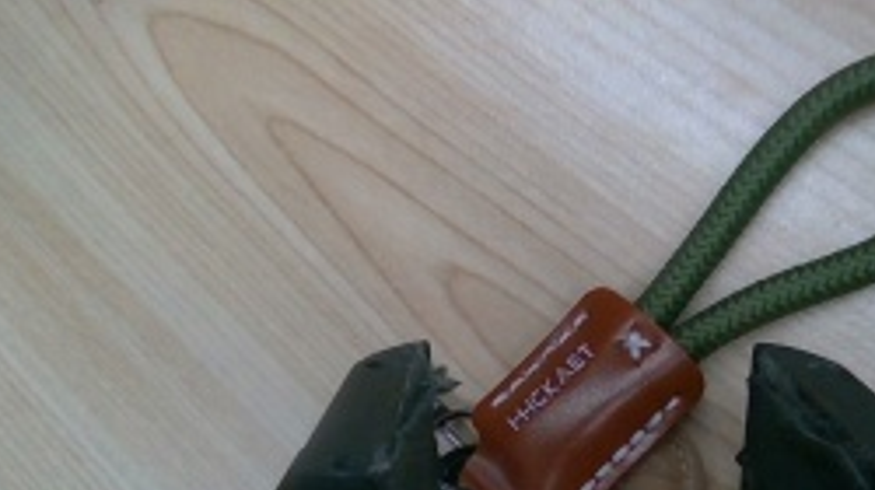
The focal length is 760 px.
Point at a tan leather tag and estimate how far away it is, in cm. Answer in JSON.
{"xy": [589, 400], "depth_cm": 11.9}
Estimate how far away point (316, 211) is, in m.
0.147
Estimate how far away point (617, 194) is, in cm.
13.3
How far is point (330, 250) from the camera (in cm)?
14.6
